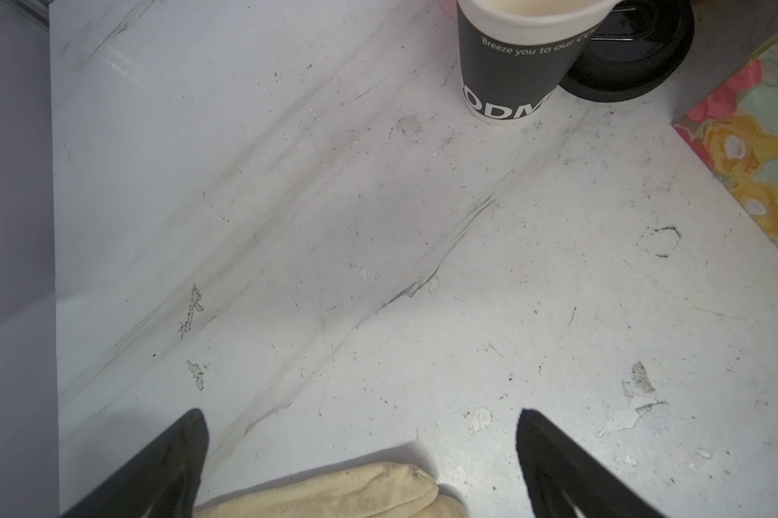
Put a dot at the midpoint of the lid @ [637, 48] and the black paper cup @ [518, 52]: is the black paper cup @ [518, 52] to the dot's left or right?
left
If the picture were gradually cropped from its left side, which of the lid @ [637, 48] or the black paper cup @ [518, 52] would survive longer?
the lid
